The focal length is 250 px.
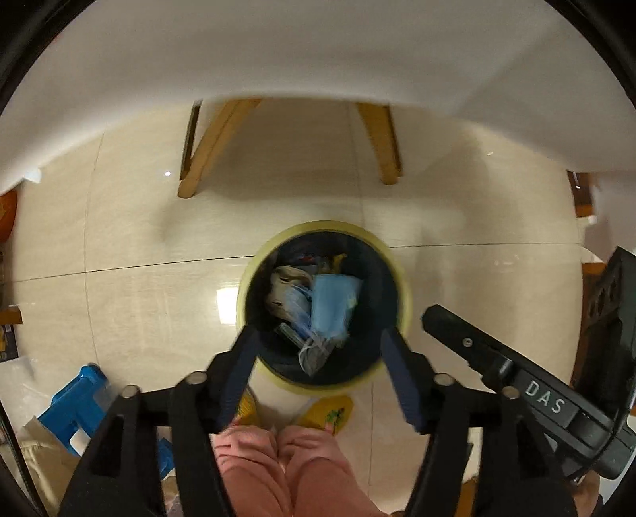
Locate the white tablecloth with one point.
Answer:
[318,51]

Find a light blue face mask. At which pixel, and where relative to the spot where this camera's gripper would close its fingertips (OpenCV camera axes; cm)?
(332, 305), offset (2.6, 2.7, 28.6)

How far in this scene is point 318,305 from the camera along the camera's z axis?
0.41 meters

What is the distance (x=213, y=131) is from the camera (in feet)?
0.86

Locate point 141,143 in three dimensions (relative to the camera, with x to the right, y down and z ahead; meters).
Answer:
(-0.479, -0.343, 0.473)

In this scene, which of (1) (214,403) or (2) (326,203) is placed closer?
(1) (214,403)

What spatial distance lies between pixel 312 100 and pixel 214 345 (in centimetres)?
67.1

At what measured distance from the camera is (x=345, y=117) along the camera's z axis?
560mm

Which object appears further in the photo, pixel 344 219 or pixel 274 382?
pixel 344 219

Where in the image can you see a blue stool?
[75,401]

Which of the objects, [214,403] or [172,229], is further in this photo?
[172,229]

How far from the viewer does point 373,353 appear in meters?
0.35

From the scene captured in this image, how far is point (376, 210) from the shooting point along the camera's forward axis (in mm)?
569

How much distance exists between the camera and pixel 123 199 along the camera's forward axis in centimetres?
47.0

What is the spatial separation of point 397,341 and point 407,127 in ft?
2.27

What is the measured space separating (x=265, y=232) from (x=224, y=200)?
0.406 ft

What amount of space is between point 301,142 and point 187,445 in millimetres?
612

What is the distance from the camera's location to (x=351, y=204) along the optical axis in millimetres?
562

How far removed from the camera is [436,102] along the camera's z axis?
68 mm

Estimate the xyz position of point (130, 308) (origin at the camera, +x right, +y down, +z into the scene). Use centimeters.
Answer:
(-46.8, 9.8, 47.7)
